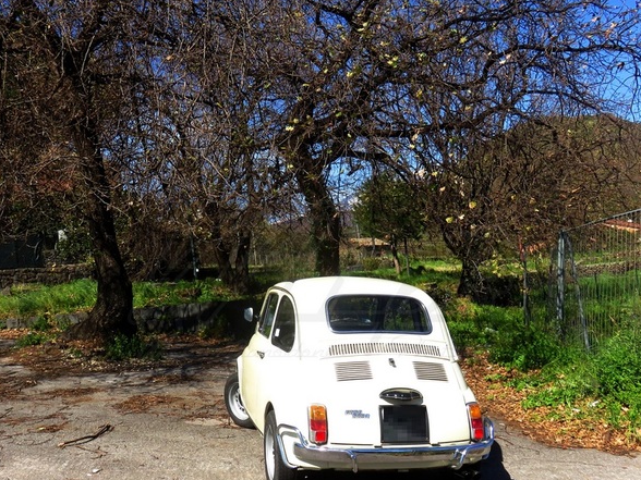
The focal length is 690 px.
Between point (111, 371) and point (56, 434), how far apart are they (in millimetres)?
3465

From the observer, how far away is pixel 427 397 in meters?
5.13

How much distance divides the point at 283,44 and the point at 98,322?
6.04m

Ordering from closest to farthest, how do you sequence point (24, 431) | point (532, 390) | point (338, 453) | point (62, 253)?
point (338, 453) → point (24, 431) → point (532, 390) → point (62, 253)

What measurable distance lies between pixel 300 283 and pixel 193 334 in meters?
8.61

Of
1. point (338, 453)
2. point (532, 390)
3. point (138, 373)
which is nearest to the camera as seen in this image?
point (338, 453)

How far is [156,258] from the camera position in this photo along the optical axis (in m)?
15.9

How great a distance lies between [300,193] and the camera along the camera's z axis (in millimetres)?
9970

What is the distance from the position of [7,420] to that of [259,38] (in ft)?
17.9

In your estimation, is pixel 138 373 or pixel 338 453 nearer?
pixel 338 453

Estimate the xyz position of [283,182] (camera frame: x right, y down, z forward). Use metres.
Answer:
(-0.50, -0.79, 9.47)

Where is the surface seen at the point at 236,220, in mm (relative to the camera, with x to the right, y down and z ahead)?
(-1239, -285, 10080)

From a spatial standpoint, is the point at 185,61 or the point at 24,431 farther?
the point at 185,61

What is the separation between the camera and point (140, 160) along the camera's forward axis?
8983mm

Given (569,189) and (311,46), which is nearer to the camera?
(311,46)

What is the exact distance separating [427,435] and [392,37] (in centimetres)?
577

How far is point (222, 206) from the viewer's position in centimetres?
909

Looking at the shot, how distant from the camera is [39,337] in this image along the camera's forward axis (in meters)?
12.8

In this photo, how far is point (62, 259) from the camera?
24.8m

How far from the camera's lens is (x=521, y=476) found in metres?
5.90

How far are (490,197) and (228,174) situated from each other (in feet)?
11.9

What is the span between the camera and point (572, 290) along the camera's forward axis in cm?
947

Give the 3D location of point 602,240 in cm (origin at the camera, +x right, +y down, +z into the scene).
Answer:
(346, 0, 853)
